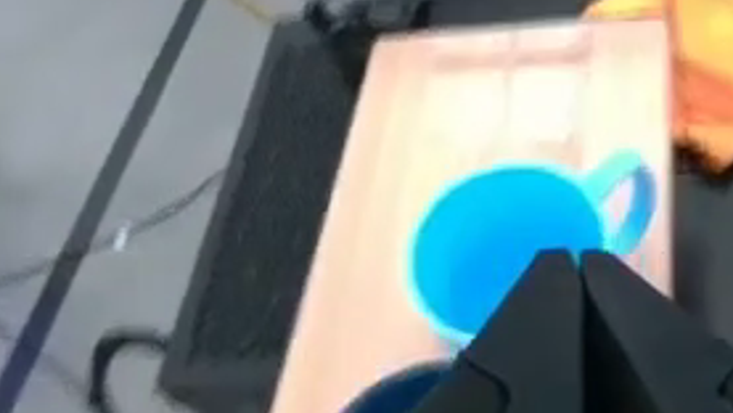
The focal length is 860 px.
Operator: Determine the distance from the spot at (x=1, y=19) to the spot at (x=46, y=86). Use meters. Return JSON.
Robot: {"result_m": 0.44}
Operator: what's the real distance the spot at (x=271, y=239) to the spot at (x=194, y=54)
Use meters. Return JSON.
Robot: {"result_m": 1.35}
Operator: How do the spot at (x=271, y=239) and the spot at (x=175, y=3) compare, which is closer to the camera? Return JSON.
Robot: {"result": "spot at (x=271, y=239)"}
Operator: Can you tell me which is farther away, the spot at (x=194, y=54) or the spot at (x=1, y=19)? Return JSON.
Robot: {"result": "spot at (x=1, y=19)"}
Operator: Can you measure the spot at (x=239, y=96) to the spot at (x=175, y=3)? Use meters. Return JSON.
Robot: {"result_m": 0.49}
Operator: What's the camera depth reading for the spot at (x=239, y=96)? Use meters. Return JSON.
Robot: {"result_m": 2.14}
